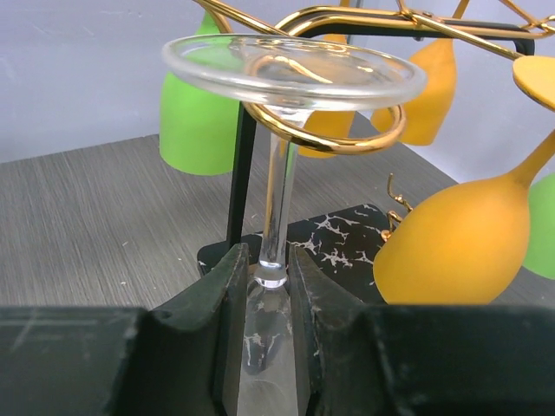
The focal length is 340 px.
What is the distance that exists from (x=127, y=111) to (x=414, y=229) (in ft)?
1.737

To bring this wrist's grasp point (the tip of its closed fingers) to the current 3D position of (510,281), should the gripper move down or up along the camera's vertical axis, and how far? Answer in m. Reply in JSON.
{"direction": "down", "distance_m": 0.027}

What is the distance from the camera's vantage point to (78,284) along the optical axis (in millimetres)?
359

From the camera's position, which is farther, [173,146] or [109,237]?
[109,237]

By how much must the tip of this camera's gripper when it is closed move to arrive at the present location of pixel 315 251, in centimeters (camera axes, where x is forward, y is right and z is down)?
(26.2, 5.3, 3.0)

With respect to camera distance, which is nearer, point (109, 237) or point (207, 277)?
point (207, 277)

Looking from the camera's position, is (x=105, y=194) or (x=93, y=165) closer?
(x=105, y=194)

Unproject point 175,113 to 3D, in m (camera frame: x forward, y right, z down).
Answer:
(0.266, -0.076, -0.077)

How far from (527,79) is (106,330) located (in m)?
0.191

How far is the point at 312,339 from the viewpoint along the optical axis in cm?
7.8

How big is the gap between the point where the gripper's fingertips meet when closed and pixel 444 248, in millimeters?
130

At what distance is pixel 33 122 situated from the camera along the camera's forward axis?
1.713 feet

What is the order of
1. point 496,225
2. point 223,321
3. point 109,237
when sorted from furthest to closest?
point 109,237 > point 496,225 > point 223,321

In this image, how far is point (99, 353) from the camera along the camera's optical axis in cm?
3.3

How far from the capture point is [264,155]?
22.77 inches

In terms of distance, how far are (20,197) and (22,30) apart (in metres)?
0.223

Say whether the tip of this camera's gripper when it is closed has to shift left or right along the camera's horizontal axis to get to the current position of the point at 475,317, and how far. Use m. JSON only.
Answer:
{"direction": "right", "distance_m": 0.022}

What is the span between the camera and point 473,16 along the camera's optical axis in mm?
522

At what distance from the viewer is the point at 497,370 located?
0.099 feet

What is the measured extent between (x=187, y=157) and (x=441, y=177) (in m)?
0.489

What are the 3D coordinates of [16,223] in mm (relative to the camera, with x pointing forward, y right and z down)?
(408, -311, 14)

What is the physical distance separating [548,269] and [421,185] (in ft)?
0.932

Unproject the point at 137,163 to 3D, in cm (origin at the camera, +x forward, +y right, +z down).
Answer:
(51.8, -20.7, -7.4)

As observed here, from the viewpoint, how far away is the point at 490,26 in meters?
0.256

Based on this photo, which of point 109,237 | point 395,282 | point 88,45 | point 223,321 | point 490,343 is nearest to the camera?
point 490,343

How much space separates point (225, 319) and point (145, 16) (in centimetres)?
56.5

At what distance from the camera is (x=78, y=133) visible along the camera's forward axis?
56.4cm
